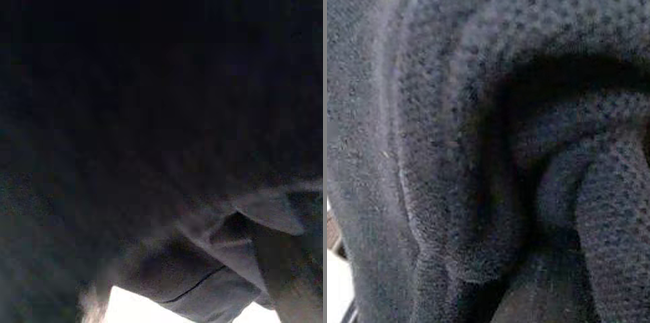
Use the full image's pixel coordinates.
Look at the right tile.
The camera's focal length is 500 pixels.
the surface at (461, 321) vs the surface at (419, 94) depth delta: 1.0 in
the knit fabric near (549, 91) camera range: 2.2 in
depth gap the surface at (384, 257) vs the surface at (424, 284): 1.0 in
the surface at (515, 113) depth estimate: 2.3 in
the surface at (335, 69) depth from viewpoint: 3.7 in
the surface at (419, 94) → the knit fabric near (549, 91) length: 0.6 in
